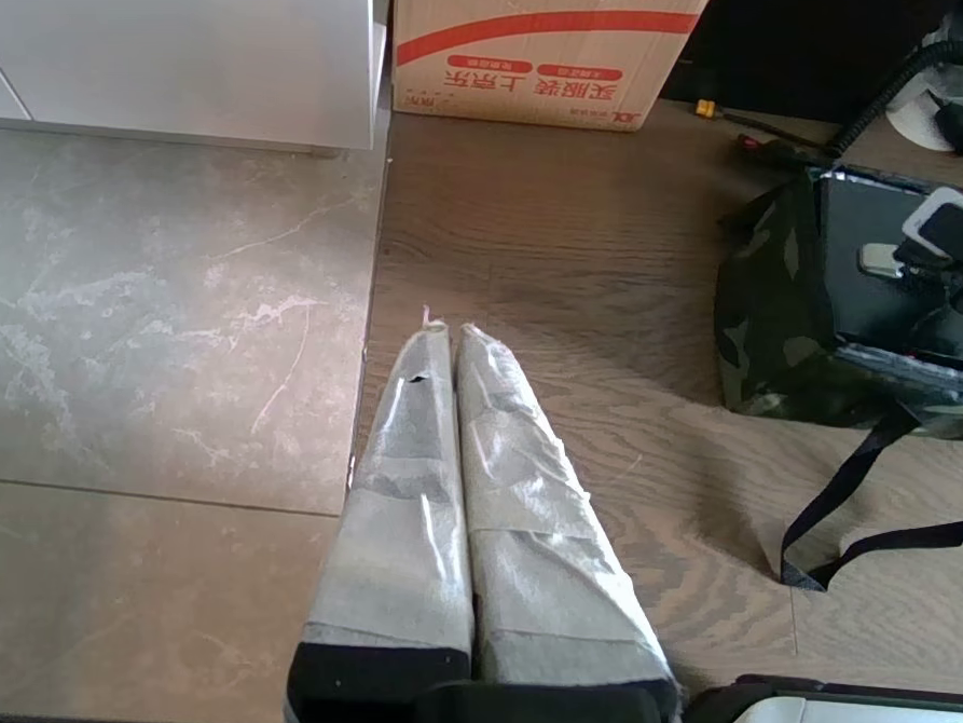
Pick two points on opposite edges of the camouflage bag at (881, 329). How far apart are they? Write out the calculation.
Actual size ~ 38.4 cm
Edge pixels: (830, 168), (950, 546)
Size in the image = sqrt((950 - 830)**2 + (546 - 168)**2) = 397 px
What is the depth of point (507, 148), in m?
0.838
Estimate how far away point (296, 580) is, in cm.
65.6
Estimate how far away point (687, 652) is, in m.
0.646
